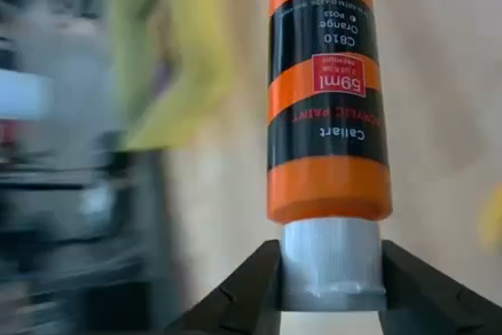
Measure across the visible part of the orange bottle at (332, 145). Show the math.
True span ≈ 3.1 cm
Endpoints: (268, 145), (385, 145)
Apparent span = 385 − 268 = 117 px
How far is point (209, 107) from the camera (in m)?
0.441
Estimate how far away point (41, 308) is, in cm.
280.9
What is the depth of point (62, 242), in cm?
339.6
